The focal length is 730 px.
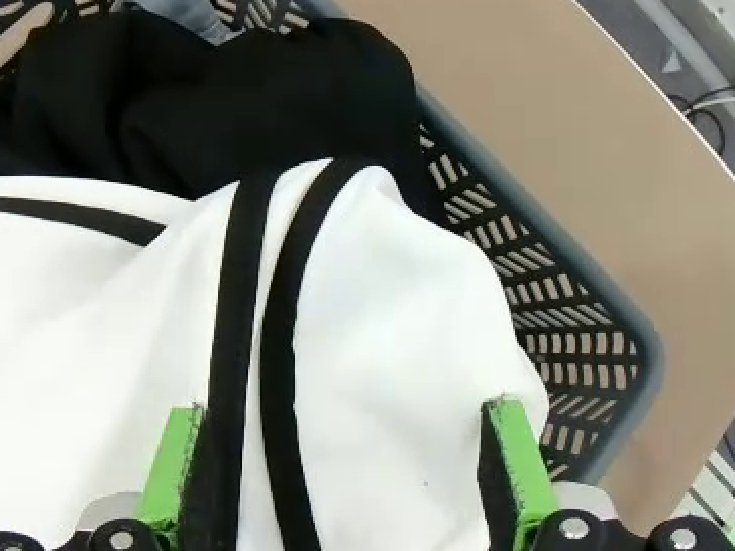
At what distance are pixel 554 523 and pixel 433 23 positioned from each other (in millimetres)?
361

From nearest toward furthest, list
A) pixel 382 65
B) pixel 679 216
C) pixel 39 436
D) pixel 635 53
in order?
pixel 39 436
pixel 382 65
pixel 679 216
pixel 635 53

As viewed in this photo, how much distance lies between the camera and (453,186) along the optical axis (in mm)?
300

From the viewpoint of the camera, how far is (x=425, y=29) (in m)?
0.412

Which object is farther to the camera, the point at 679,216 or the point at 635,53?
the point at 635,53

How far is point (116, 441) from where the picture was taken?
0.183 m

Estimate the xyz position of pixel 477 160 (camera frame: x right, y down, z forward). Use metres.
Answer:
(0.042, -0.044, 0.276)

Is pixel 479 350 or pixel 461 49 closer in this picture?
pixel 479 350

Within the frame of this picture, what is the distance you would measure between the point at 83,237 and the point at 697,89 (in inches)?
64.07

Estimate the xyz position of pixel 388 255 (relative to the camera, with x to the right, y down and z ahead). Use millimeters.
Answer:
(5, -5, 187)

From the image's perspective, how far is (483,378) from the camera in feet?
0.607

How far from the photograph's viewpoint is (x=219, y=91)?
23.7 cm

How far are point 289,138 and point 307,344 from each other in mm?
77

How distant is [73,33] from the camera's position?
0.252 metres

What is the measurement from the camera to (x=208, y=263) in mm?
188

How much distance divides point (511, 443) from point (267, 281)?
0.082 m

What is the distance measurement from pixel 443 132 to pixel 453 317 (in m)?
0.111

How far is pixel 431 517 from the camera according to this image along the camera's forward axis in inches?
7.53

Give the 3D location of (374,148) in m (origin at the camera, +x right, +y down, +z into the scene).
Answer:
(0.002, -0.042, 0.239)

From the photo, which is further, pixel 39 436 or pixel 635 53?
pixel 635 53

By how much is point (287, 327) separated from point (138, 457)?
0.053 m

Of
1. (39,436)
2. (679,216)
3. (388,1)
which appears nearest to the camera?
(39,436)

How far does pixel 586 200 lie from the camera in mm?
431
